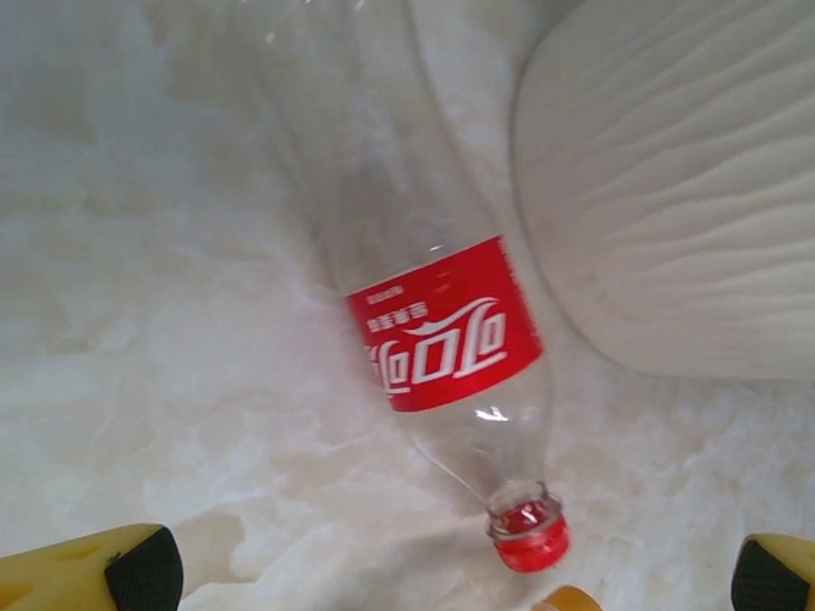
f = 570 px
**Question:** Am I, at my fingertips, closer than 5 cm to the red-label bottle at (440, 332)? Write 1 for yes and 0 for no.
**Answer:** 0

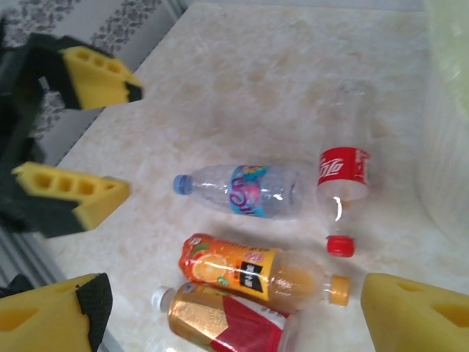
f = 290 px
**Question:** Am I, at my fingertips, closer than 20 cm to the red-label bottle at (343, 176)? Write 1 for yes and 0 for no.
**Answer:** 0

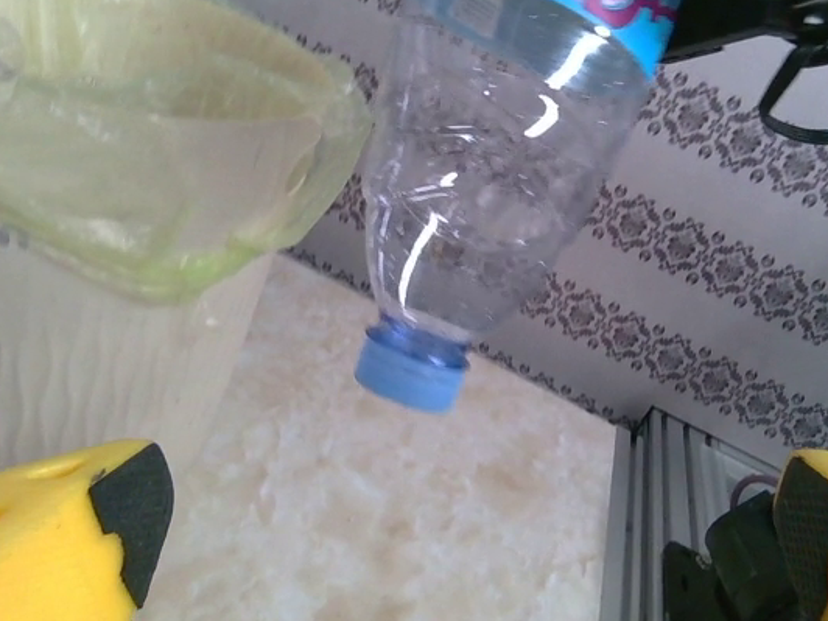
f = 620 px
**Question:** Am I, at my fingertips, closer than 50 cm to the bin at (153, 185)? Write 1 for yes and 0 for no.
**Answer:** 1

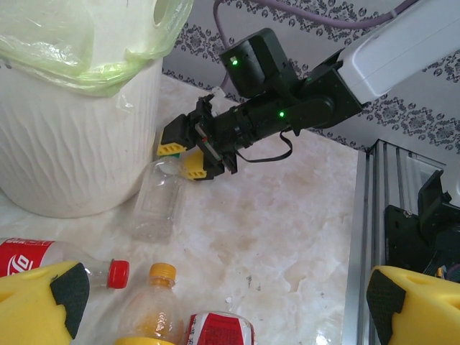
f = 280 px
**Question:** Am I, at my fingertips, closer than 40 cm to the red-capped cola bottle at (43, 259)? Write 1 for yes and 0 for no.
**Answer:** 1

